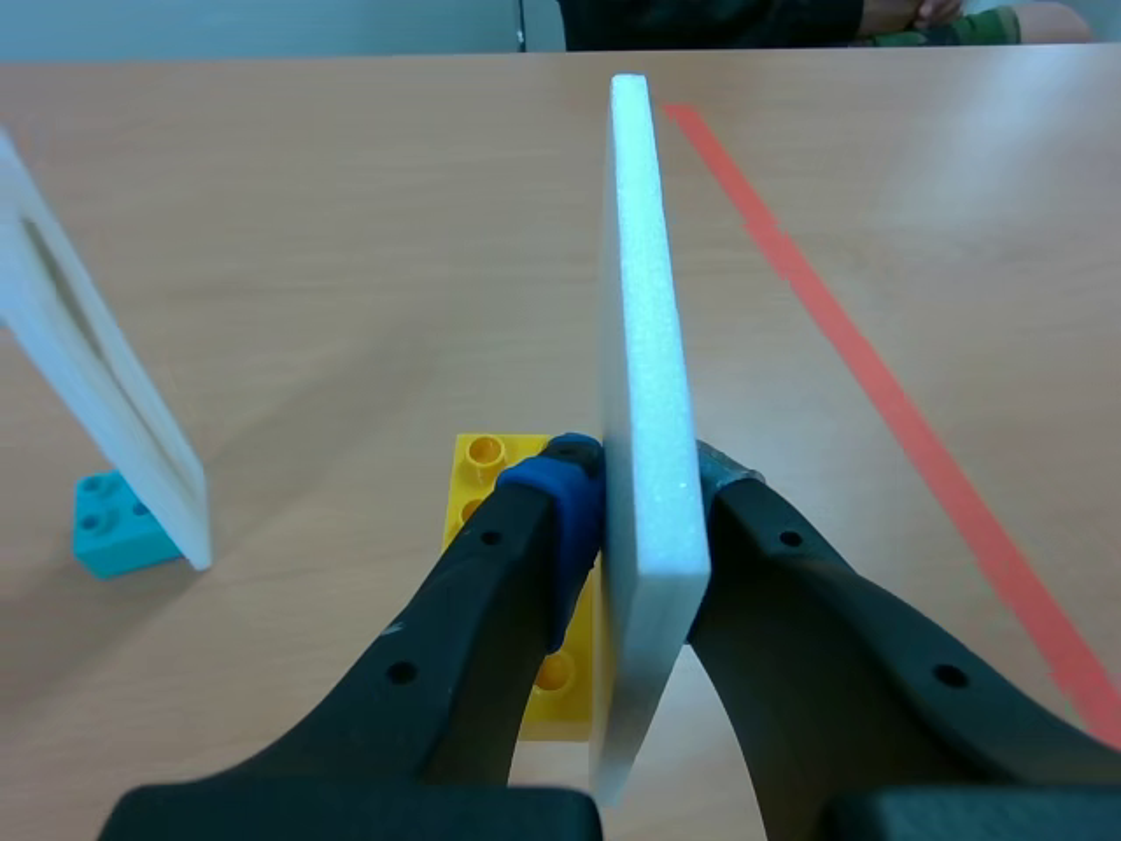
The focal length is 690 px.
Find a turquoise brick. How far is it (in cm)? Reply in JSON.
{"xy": [114, 521], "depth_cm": 23.0}
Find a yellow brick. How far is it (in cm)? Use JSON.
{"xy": [557, 705], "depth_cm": 12.9}
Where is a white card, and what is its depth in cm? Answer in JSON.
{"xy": [645, 421], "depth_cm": 8.2}
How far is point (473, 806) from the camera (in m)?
0.046
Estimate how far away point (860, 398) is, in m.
0.321
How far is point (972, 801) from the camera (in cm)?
4.6
